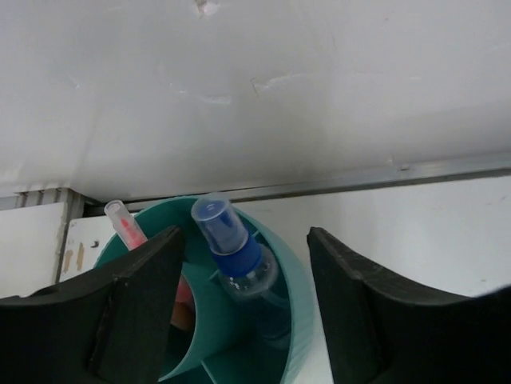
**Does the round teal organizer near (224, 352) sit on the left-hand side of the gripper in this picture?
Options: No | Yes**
Yes

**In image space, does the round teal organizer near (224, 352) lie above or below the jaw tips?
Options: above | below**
below

